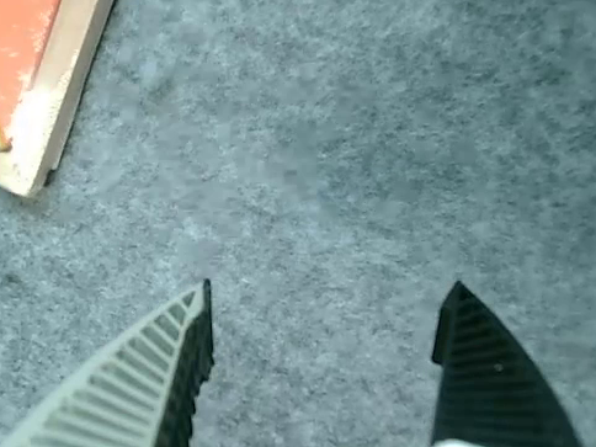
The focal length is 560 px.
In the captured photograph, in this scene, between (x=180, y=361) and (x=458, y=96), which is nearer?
(x=180, y=361)

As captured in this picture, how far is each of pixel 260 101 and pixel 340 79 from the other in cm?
2.3

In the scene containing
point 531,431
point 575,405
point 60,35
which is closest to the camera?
point 531,431

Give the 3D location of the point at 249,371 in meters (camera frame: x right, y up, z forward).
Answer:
(-0.017, -0.050, 0.190)

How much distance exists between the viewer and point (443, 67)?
154 mm

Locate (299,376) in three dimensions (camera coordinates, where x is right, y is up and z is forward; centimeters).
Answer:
(0.1, -5.1, 19.0)

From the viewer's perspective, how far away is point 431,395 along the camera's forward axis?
0.623 feet

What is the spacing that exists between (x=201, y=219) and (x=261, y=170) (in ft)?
0.08

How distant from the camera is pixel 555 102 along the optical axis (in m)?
0.16

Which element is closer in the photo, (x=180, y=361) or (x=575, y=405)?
(x=180, y=361)

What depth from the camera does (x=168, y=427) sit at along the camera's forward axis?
3.45 inches

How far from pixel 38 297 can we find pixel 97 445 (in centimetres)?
12.2

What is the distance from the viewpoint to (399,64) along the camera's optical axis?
154mm

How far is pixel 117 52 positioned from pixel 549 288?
0.15 metres

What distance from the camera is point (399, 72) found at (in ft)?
0.51

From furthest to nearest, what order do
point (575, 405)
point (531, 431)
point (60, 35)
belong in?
point (575, 405)
point (60, 35)
point (531, 431)

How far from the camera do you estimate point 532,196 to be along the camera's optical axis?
0.17m

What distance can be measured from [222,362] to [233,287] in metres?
0.03

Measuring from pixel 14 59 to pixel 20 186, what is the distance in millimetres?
36

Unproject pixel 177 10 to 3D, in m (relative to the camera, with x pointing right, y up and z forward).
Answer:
(-0.033, 0.058, 0.151)

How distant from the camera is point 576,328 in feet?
0.60

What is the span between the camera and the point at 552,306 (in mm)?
179
